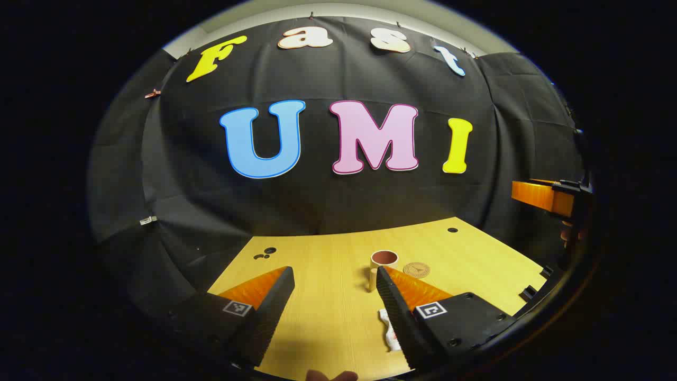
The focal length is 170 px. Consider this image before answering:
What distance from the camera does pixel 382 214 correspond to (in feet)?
2.433

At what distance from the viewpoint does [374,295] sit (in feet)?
1.281

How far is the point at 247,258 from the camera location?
0.565 meters

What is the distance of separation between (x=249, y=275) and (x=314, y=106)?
2.324 ft

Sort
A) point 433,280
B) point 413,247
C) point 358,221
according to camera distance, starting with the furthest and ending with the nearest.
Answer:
point 358,221 → point 413,247 → point 433,280

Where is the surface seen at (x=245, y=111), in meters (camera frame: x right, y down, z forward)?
(-0.337, -0.344, 0.482)

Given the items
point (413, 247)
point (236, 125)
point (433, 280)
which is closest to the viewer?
point (433, 280)

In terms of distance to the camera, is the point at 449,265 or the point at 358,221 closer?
the point at 449,265

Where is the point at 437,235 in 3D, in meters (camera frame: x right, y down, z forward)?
(0.464, 0.218, 0.670)

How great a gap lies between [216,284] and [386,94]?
993mm

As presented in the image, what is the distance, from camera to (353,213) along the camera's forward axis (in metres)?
0.725

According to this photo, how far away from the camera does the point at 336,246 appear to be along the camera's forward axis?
2.190ft

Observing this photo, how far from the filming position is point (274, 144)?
1.807 feet

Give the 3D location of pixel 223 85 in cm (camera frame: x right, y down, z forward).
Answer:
(-45.3, -49.1, 42.1)

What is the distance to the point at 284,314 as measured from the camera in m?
0.320

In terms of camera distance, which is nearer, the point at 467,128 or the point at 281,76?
the point at 281,76

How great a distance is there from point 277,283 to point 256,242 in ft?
2.293

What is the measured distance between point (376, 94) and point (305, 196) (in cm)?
53.3

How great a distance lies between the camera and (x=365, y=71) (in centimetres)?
47.9

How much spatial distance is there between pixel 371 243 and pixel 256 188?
53.4cm

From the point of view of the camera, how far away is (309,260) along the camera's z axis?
0.579 meters

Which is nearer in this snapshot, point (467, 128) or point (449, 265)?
point (449, 265)

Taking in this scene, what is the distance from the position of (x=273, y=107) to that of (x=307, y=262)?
0.647 m
